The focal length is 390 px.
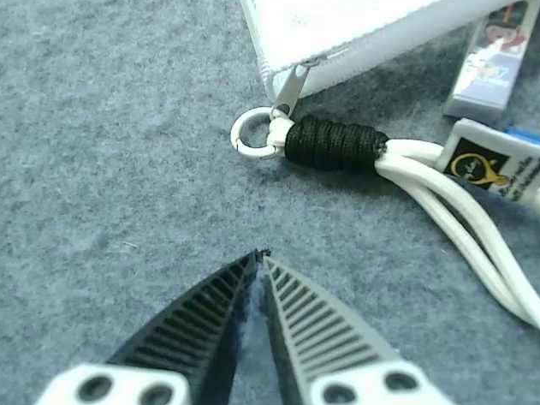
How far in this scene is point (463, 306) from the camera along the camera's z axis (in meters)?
0.12

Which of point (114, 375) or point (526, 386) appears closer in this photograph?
point (114, 375)

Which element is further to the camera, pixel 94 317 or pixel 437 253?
pixel 94 317

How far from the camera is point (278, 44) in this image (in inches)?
4.70

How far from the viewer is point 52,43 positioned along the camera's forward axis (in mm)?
168

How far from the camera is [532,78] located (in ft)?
0.42

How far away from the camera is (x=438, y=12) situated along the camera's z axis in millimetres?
115

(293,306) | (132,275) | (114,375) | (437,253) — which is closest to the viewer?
(114,375)

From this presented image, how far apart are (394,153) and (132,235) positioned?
0.10 m

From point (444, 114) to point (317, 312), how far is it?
0.08 meters

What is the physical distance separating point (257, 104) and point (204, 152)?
0.03 metres

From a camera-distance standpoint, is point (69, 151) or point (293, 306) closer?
point (293, 306)

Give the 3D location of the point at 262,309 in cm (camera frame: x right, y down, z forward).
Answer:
(-0.3, 3.8, 13.7)

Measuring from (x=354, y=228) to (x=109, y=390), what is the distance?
0.09 meters

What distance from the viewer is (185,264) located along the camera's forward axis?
0.14 m

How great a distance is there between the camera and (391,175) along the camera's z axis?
12.7 centimetres

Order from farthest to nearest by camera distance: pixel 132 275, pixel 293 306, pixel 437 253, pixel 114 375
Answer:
1. pixel 132 275
2. pixel 437 253
3. pixel 293 306
4. pixel 114 375

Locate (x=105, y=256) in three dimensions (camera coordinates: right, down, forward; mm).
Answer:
(-64, 21, 151)

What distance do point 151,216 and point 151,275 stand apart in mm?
22

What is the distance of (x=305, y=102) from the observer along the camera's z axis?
143mm

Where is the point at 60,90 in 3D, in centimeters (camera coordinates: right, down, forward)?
(-8.9, -4.8, 16.4)

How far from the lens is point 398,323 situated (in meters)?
0.13

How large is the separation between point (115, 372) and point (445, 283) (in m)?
0.10
